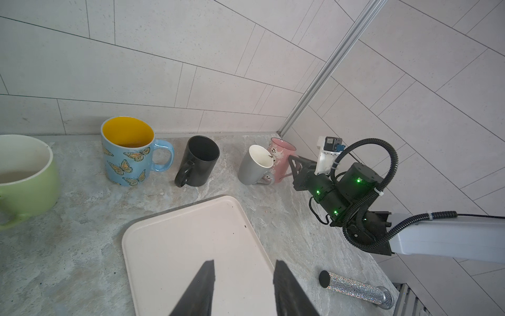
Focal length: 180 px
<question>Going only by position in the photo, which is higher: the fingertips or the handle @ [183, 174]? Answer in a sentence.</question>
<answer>The handle @ [183, 174] is higher in the photo.</answer>
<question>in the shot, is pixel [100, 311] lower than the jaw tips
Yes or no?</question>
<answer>Yes.</answer>
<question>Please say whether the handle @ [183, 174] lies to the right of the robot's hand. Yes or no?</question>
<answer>no</answer>
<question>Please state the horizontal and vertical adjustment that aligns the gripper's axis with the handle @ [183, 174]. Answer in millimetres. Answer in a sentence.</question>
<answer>To line the gripper up with the handle @ [183, 174] in its own frame, it should move 130 mm to the left and 99 mm down.</answer>
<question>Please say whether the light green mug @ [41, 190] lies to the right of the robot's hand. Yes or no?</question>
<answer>no</answer>
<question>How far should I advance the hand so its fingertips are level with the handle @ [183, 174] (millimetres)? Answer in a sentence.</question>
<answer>Along where the gripper points, the separation between its tips and the handle @ [183, 174] is 281 mm.</answer>
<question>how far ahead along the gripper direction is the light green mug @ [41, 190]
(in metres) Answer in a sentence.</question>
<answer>Looking down the gripper's axis, the fingertips are behind the light green mug @ [41, 190] by 0.155 m.</answer>
